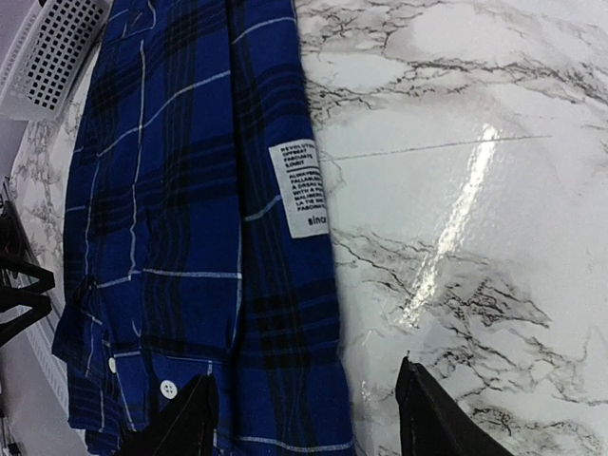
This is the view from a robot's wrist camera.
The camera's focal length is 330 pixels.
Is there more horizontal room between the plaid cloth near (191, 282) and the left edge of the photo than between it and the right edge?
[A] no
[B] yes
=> A
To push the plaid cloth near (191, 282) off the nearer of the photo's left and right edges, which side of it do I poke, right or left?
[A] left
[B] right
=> B
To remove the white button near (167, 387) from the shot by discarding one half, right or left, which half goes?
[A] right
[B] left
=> B
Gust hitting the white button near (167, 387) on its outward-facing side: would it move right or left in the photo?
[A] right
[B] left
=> A
